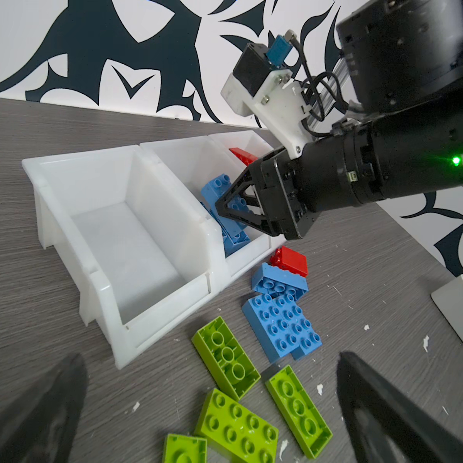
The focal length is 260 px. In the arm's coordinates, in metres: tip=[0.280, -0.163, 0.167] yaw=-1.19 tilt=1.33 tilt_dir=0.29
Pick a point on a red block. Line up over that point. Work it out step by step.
Red block: at (288, 259)
Going straight down, the gripper lands at: (133, 456)
Offset right in the image ≈ 0.164 m
Offset up in the image ≈ 0.196 m
Image right, in the arm's axes = (cos(yaw), sin(yaw)) = (cos(-1.19), sin(-1.19)) = (0.372, -0.928)
Image up, in the arm's axes = (-sin(yaw), cos(yaw)) = (0.928, 0.372)
Move = offset right × image right + offset up × image up = 0.164 × (0.372, -0.928) + 0.196 × (0.928, 0.372) = (0.243, -0.079) m
Target = tip + move = (0.280, -0.163) + (0.243, -0.079) = (0.523, -0.242) m
Distance to move = √(0.243² + (-0.079)²) = 0.256 m
Lined up already (within 0.02 m)? 0.256 ≥ 0.02, so no
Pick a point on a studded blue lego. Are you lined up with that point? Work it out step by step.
Studded blue lego: at (274, 282)
Going straight down, the gripper lands at: (133, 456)
Offset right in the image ≈ 0.140 m
Offset up in the image ≈ 0.161 m
Image right, in the arm's axes = (cos(yaw), sin(yaw)) = (cos(-1.19), sin(-1.19)) = (0.372, -0.928)
Image up, in the arm's axes = (-sin(yaw), cos(yaw)) = (0.928, 0.372)
Move = offset right × image right + offset up × image up = 0.140 × (0.372, -0.928) + 0.161 × (0.928, 0.372) = (0.201, -0.070) m
Target = tip + move = (0.280, -0.163) + (0.201, -0.070) = (0.481, -0.233) m
Distance to move = √(0.201² + (-0.070)²) = 0.213 m
Lined up (within 0.02 m)? 0.213 ≥ 0.02, so no
